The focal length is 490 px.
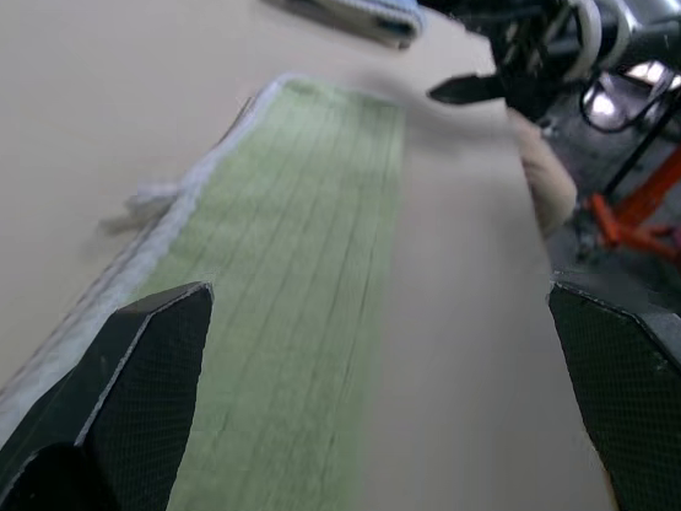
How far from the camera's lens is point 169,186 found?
24.1 cm

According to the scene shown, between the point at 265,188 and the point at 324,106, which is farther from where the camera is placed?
the point at 324,106

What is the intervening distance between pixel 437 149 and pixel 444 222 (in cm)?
10.0

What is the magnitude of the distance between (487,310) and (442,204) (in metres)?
0.091

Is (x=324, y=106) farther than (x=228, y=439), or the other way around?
(x=324, y=106)

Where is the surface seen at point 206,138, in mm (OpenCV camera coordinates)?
(-79, -70, 286)

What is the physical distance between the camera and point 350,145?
337 millimetres

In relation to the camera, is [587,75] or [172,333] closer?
[172,333]

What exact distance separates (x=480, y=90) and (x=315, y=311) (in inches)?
11.09

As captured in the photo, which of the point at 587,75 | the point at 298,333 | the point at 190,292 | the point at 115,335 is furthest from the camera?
the point at 587,75

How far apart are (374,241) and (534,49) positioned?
21.3 cm

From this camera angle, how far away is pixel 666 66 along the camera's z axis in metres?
0.379

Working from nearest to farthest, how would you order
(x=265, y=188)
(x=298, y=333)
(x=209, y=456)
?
(x=209, y=456) < (x=298, y=333) < (x=265, y=188)

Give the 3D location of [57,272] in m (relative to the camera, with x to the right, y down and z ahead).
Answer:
(-0.111, 0.007, 0.187)

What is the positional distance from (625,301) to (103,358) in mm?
80

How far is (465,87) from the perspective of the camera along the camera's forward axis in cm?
40.8

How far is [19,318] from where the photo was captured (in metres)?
0.168

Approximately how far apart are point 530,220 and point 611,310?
0.279m

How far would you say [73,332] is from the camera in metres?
0.169

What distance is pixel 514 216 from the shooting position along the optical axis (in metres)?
0.337

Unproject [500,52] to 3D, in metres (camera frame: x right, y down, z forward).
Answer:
(0.128, -0.164, 0.390)

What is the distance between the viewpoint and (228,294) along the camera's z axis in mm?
204

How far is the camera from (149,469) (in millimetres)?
70
